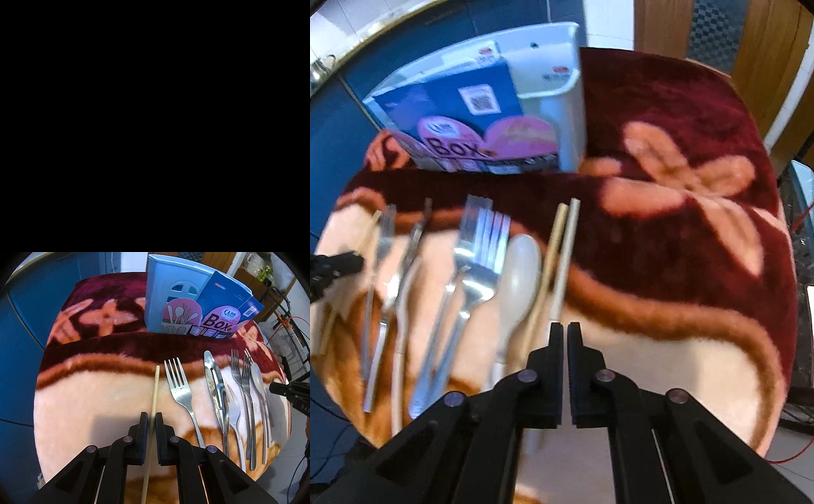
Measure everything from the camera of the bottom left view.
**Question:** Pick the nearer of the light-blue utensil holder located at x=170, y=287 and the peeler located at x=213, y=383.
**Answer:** The light-blue utensil holder.

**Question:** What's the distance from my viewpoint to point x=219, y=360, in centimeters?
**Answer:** Approx. 16.2 centimeters.

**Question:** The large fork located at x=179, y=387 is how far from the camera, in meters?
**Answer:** Approx. 0.137 meters.

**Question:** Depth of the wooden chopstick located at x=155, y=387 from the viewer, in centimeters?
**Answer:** Approx. 13.5 centimeters.

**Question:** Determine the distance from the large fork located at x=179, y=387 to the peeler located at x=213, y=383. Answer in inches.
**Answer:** Approx. 2.0 inches.

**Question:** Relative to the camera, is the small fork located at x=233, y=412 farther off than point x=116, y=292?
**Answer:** No.

